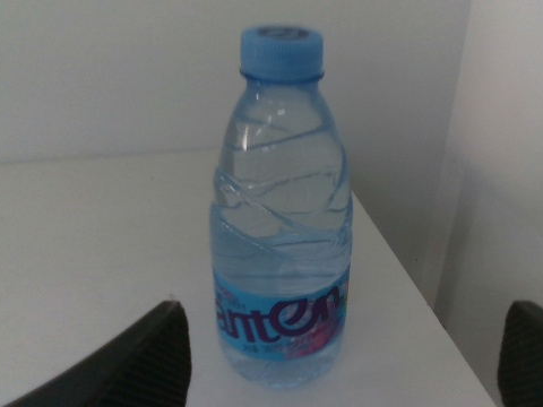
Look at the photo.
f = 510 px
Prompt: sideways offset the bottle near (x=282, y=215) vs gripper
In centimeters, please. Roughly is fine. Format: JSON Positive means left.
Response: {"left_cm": 2}

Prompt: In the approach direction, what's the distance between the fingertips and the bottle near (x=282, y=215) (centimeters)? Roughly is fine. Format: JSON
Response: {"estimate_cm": 10}

